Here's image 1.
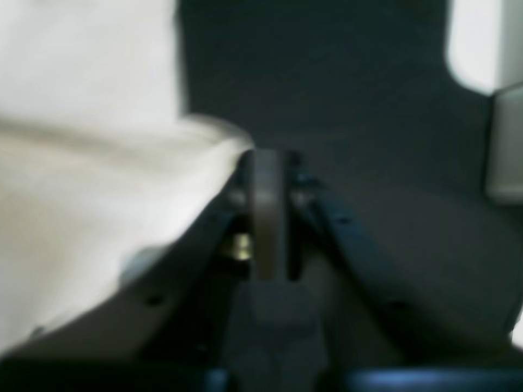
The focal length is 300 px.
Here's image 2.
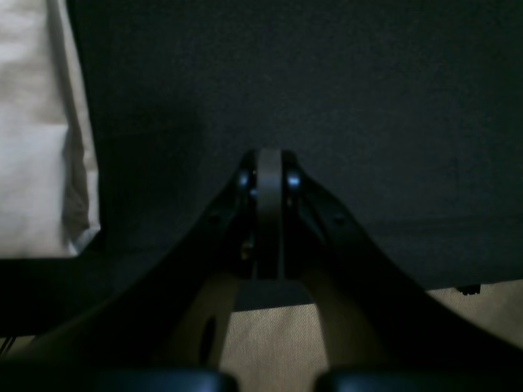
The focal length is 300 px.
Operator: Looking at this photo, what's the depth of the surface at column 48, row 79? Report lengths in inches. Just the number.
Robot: 6.7
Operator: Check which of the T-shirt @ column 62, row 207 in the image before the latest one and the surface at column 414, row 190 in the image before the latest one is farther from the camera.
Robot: surface at column 414, row 190 in the image before the latest one
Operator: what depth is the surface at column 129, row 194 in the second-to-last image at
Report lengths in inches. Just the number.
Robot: 7.6
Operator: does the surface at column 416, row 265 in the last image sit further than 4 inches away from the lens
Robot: Yes.
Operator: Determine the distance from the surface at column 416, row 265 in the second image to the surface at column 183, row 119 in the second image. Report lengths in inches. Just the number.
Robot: 7.6
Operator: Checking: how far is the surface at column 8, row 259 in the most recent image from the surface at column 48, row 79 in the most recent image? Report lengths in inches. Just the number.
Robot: 4.4
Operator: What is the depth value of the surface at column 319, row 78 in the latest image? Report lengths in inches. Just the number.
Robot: 7.3
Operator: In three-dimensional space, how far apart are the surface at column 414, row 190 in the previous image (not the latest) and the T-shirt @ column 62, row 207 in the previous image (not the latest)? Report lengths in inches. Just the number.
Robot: 10.4
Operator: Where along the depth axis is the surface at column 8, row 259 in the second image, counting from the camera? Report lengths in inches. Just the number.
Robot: 7.4
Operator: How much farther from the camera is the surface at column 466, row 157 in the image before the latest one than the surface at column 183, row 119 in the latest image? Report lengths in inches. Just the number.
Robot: 3.8
